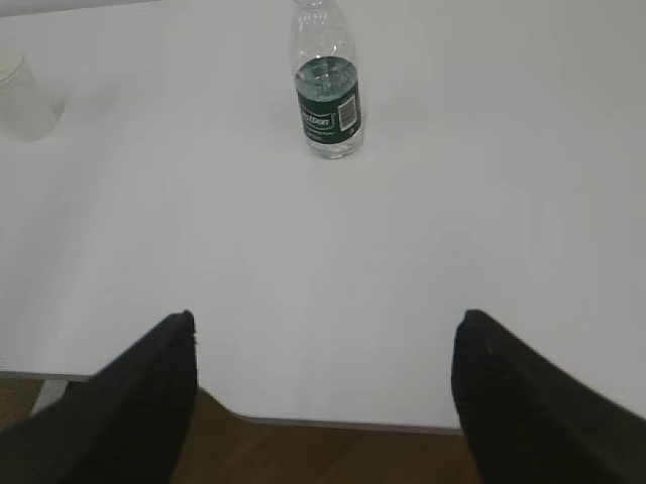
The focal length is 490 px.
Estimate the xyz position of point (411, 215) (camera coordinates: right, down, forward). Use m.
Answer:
(0.079, -0.008, 0.453)

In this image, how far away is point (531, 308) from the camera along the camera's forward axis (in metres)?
0.39

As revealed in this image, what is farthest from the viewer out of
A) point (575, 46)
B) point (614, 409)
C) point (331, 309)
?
point (575, 46)

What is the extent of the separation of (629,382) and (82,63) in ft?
2.25

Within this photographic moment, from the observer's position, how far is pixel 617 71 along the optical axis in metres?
0.53

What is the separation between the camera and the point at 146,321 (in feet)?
1.38

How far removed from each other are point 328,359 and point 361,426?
54 millimetres

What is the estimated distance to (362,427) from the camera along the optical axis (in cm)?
35.6

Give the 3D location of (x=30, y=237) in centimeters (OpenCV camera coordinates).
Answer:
(-28.9, 1.3, 49.0)

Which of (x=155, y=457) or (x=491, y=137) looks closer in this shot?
(x=155, y=457)

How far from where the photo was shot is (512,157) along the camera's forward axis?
18.80 inches

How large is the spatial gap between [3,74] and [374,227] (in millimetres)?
407

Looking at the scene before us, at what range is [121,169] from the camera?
52.9 cm

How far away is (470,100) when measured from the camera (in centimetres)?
52.9

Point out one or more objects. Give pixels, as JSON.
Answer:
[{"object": "Nongfu Spring water bottle", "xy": [327, 85]}]

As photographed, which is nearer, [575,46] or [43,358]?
[43,358]

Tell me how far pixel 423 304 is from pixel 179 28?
50.4 centimetres

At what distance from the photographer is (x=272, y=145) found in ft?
1.73
